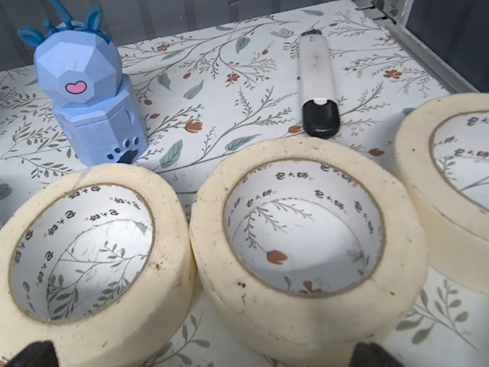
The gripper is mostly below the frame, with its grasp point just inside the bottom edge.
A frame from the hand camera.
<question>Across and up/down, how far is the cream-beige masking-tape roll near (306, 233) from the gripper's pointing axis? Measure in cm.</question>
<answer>6.2 centimeters to the right, then 3.1 centimeters down</answer>
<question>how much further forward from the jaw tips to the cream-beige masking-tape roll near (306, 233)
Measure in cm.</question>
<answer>10.5 centimeters</answer>
